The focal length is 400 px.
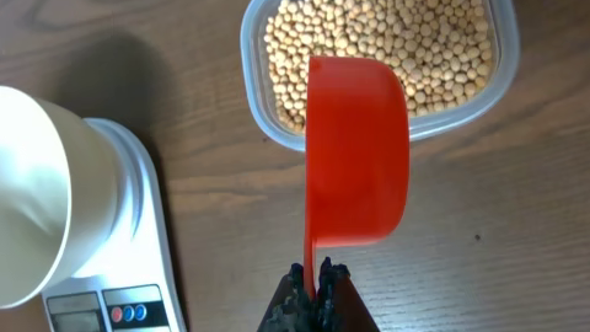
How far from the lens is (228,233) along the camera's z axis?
13.61 inches

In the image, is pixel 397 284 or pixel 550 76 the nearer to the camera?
pixel 550 76

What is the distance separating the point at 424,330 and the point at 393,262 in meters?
0.05

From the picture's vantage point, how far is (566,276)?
9.97 inches

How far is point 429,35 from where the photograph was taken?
235 mm

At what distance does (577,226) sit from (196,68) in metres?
0.32

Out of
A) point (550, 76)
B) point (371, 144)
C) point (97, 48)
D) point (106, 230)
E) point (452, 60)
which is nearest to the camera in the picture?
point (371, 144)

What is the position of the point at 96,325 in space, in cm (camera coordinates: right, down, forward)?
(-18.5, 14.9, 37.7)

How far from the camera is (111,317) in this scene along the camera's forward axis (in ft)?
1.21

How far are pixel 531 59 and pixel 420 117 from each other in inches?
4.10

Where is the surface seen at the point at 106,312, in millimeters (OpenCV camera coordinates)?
(-174, 135, 371)

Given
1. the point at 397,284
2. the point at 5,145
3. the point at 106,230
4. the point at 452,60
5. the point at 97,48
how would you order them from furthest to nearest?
1. the point at 97,48
2. the point at 5,145
3. the point at 106,230
4. the point at 397,284
5. the point at 452,60

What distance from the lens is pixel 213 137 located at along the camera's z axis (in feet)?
1.16

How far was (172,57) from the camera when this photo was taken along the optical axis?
0.37 metres

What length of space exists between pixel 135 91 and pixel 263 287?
220 mm

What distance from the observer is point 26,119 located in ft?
1.11

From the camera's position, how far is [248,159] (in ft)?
1.11

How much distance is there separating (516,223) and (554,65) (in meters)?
0.11

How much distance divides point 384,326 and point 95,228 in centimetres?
23.0

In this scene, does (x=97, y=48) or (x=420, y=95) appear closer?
(x=420, y=95)

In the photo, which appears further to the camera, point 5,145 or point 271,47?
point 5,145

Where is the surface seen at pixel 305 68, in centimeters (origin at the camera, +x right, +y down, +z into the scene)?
(0.7, -6.5, 26.4)

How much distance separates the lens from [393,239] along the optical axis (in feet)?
0.96
